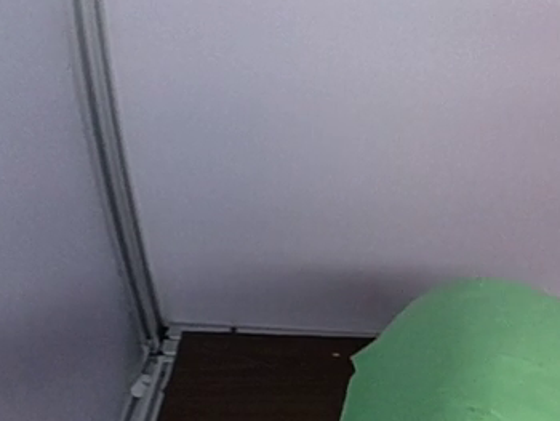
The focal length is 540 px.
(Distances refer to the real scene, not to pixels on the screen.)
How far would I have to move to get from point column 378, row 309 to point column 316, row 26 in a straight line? Roughly 35.2 cm in a straight line.
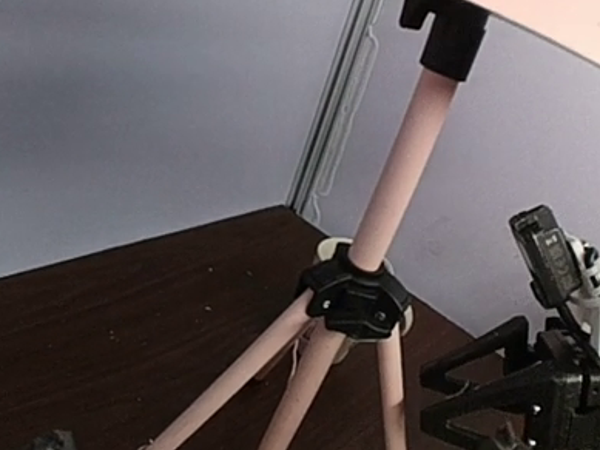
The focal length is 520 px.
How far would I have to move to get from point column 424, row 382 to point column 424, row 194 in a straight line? Roughly 57.2 cm in a straight line.
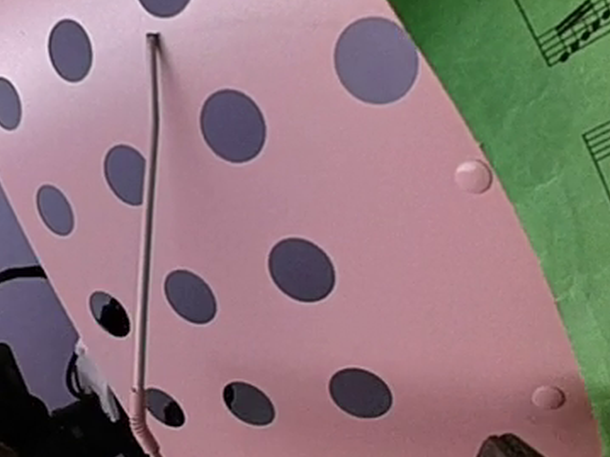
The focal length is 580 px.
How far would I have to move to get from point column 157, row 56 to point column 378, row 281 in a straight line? Roughly 8.3 cm in a straight line.
